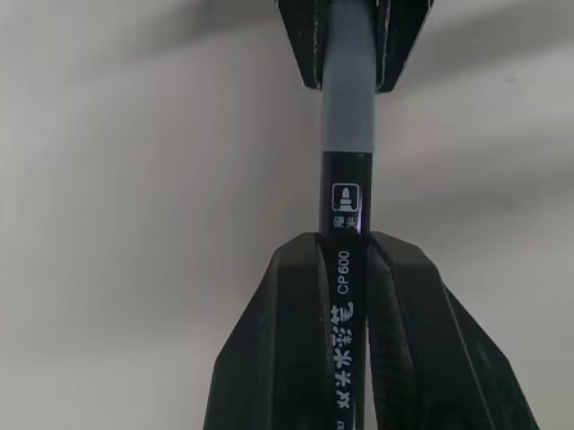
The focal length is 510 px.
Comparing the spot at (340, 265) with the spot at (496, 361), the nearer to the camera is the spot at (496, 361).
Seen from the camera, the spot at (340, 104) lies at a depth of 9.2cm.
The distance of the spot at (340, 104) from the spot at (506, 28) is about 5.3cm.
The distance from the spot at (496, 361) to the spot at (253, 315) is 3.2cm.
